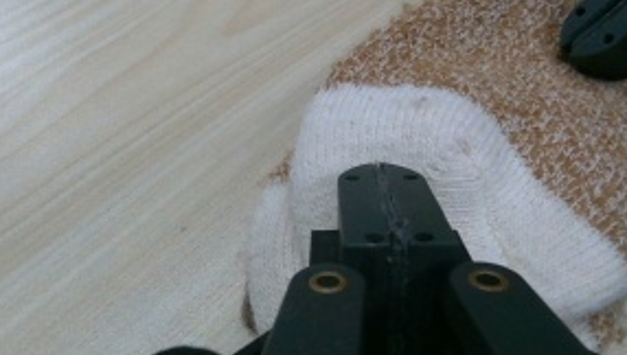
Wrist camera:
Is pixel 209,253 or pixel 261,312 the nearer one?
pixel 261,312
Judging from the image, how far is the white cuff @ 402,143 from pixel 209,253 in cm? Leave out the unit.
7.4
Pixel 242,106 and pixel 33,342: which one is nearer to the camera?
pixel 33,342
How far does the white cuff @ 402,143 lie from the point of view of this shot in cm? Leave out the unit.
12.9
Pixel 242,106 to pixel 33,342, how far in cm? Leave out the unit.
10.3
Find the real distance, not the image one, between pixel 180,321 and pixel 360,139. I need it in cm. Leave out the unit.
7.8
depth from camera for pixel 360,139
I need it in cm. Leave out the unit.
13.4
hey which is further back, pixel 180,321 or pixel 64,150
pixel 64,150
